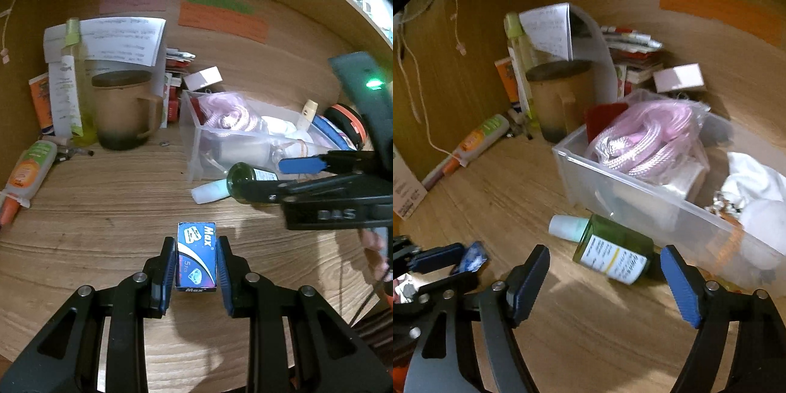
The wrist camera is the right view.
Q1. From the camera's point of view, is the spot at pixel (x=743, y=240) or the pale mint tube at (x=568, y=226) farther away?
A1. the pale mint tube at (x=568, y=226)

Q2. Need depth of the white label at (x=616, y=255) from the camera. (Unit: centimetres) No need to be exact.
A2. 12 cm

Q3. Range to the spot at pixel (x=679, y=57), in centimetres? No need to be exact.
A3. 22 cm

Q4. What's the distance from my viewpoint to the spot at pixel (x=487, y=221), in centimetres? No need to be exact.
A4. 20 cm

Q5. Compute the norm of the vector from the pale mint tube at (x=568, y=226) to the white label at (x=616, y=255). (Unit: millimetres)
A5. 65 mm

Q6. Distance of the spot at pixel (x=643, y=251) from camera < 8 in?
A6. yes

